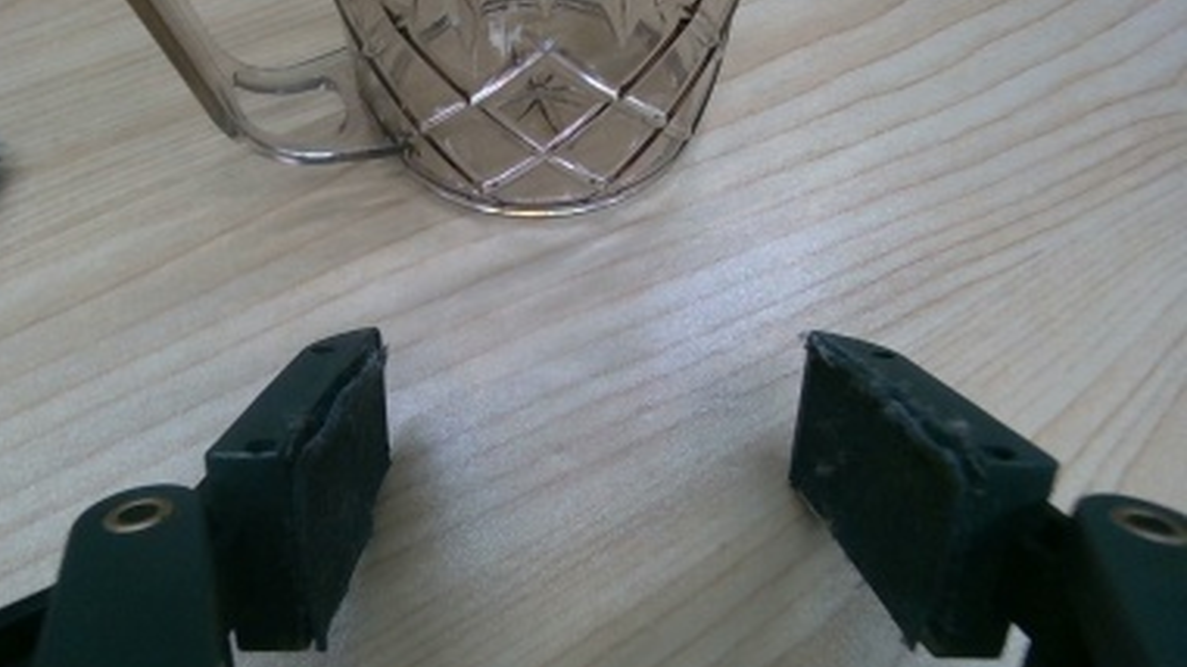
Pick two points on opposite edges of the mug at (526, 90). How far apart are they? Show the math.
Physical span: about 8.9 cm
Edge pixels: (194, 90), (711, 90)
Apparent span = 711 - 194 = 517 px
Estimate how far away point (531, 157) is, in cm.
11.8
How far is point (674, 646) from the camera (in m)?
0.092
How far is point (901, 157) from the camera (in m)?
0.137
